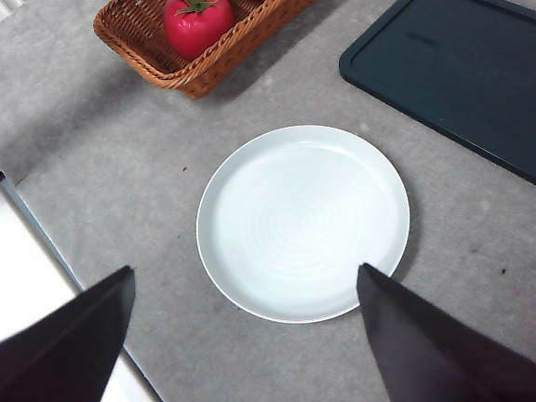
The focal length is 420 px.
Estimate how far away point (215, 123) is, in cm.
46.4
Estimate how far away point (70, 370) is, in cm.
8.7
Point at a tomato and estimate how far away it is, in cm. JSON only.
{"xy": [198, 20], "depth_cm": 46.8}
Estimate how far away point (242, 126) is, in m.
0.451
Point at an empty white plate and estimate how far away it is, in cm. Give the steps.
Location: (303, 221)
Edges: (223, 294), (381, 152)
Size in the image = sqrt((381 - 223)^2 + (294 - 152)^2) = 212 px
True size: about 18.5 cm
Depth = focal length * true size / size in the image = 420 * 18.5 / 212 = 36.7 cm
